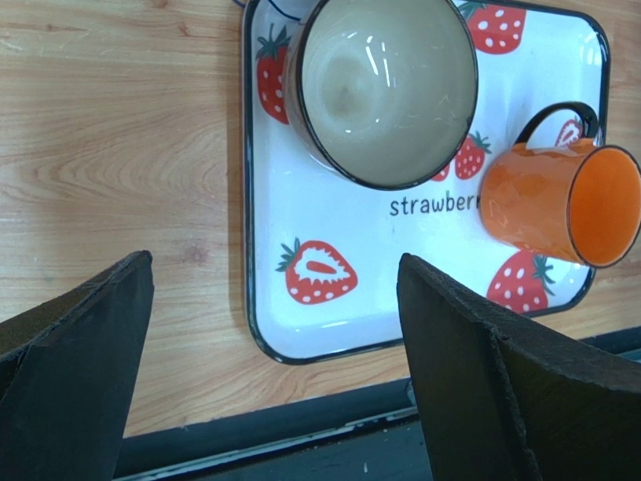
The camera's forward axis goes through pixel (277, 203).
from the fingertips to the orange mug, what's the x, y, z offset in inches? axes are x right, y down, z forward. (7.9, -1.0, 8.1)
